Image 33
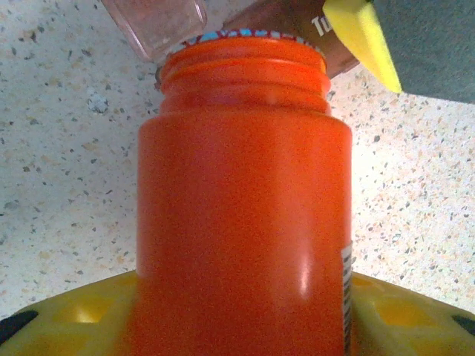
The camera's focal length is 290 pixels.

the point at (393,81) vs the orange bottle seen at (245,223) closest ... The orange bottle seen at (245,223).
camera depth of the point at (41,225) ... 12.5 centimeters.
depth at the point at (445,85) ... 8.5 centimeters.
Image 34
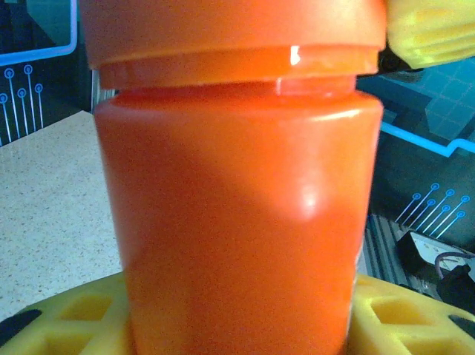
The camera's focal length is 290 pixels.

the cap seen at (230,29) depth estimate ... 3.9 centimeters.
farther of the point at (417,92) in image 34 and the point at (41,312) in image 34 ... The point at (417,92) in image 34.
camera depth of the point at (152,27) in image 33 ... 9.2 centimeters.
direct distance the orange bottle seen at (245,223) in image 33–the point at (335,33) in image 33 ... 9.8 centimeters.
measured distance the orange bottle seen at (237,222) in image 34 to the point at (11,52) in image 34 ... 59.0 centimeters.
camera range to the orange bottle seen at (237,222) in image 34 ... 4.5 centimeters.
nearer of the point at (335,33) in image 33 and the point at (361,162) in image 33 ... The point at (335,33) in image 33.
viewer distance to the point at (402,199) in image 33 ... 16.6 centimeters.
